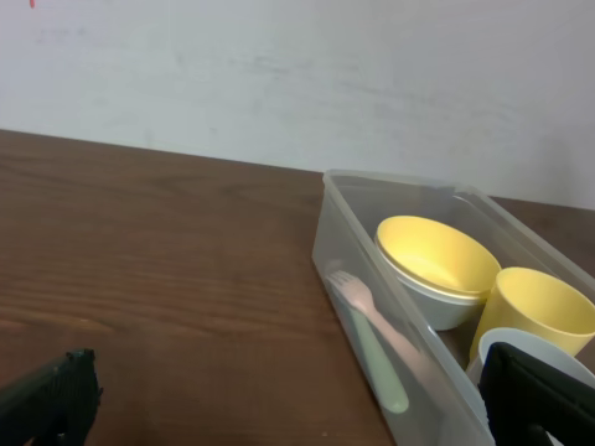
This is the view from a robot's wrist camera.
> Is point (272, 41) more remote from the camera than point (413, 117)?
No.
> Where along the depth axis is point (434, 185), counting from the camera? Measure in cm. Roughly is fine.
44 cm.
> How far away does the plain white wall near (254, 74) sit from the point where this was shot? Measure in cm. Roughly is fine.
54 cm.
